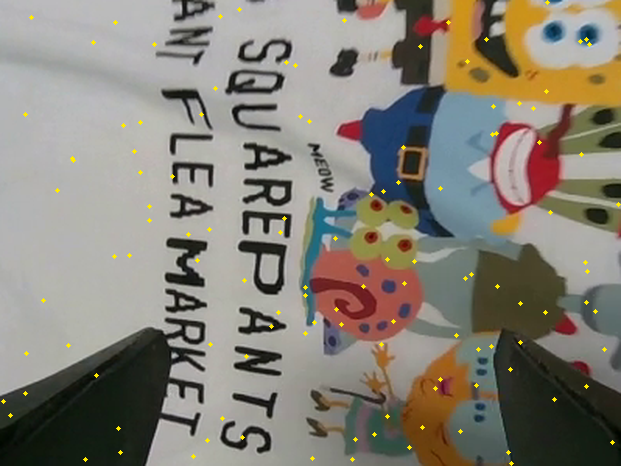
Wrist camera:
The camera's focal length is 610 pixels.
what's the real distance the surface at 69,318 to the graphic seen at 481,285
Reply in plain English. Straight line: 18.7 cm.
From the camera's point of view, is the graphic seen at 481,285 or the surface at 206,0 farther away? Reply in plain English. It would be the surface at 206,0.
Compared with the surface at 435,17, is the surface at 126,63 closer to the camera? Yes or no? no
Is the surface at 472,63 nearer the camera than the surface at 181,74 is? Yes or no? yes
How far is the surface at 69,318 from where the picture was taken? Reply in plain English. Roughly 28.4 cm from the viewpoint.
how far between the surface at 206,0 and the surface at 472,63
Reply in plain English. Close to 11.1 cm.
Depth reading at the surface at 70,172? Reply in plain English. 28.3 cm, roughly.
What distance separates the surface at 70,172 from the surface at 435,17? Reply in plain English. Looks like 17.2 cm.
